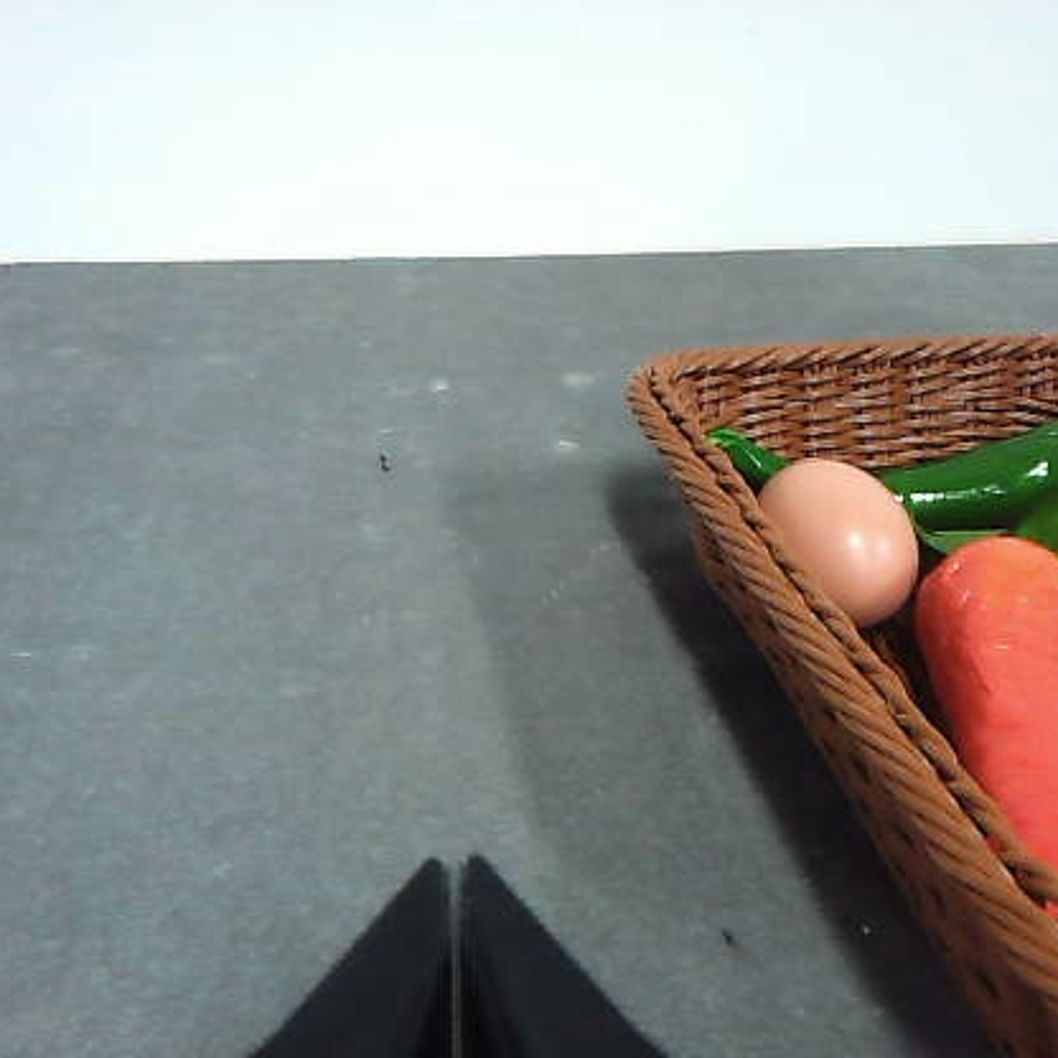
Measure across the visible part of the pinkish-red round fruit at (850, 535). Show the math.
Real span ~ 5.3 cm
Endpoints: (783, 471), (911, 594)
Apparent span = sqrt((911 - 783)**2 + (594 - 471)**2) = 178 px
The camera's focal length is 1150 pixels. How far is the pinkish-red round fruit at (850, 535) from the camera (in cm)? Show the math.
Distance from the camera = focal length * real span / apparent span = 1150 * 5.3 / 178 = 34.2 cm
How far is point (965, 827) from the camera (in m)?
0.210
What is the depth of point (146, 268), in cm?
69.0
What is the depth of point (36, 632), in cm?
37.3
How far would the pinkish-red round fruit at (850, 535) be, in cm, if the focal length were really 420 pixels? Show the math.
Distance from the camera = focal length * real span / apparent span = 420 * 5.3 / 178 = 12.5 cm
